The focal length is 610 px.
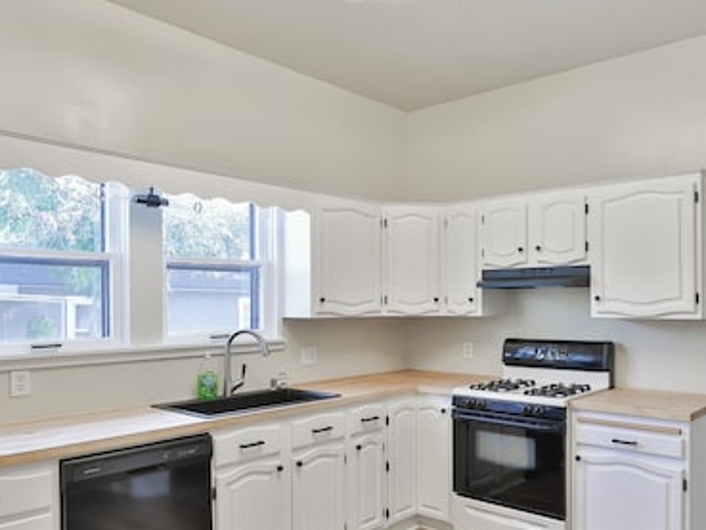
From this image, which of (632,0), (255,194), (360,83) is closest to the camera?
(632,0)

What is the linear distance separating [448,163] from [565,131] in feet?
3.18

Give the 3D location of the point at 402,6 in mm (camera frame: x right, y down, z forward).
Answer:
(270, -1300, 3187)

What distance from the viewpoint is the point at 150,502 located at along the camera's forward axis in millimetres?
2615

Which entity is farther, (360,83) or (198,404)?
(360,83)

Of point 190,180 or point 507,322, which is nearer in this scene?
point 190,180

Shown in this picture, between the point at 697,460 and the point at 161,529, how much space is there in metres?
2.46

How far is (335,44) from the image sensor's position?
3.69 meters

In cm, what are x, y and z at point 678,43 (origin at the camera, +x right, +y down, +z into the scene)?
(185, -127, 333)

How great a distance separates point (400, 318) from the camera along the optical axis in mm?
4690

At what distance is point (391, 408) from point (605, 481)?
1.31 meters

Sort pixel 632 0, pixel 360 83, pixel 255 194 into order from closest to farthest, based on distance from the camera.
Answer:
1. pixel 632 0
2. pixel 255 194
3. pixel 360 83

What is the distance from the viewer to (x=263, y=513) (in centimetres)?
298

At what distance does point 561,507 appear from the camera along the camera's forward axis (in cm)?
303

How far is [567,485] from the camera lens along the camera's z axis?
3018 millimetres

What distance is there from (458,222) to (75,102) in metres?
2.20

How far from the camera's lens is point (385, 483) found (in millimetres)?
3569

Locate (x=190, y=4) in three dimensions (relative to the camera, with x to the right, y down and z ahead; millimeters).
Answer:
(-780, -1285, 3305)

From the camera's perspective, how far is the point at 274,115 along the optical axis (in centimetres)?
402

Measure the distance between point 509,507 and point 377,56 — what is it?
278 cm

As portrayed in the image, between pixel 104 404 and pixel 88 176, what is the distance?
1088mm

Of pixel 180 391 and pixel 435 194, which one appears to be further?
pixel 435 194

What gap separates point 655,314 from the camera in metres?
3.02
